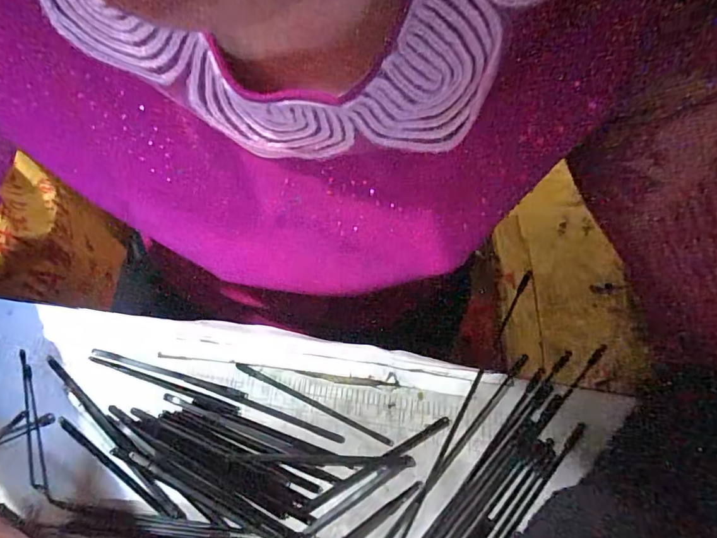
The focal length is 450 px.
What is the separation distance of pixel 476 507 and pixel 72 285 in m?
0.586

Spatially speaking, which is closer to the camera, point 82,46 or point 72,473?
point 82,46

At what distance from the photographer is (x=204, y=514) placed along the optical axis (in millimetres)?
236

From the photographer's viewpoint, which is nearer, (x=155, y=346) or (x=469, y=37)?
(x=469, y=37)

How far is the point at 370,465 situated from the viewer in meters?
0.251

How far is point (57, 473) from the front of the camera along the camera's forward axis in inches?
9.37

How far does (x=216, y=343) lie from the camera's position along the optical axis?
0.269 m

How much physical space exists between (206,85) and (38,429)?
0.220 m

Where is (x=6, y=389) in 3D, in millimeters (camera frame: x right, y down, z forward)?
(-215, 74, 252)

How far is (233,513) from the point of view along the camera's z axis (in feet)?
0.779

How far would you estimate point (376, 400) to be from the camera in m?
0.264

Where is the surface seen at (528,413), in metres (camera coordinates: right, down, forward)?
(0.095, 0.082, 0.265)

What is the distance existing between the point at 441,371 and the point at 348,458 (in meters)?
0.073

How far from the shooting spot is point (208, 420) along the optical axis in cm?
25.4

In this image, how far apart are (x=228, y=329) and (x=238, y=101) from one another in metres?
0.136

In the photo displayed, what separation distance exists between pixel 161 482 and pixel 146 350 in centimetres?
7.7

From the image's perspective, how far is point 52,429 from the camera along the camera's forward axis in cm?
24.6

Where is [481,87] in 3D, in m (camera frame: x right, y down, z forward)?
(0.050, -0.076, 0.193)

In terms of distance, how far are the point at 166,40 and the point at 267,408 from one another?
19.9 cm

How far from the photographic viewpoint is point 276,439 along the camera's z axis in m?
0.253
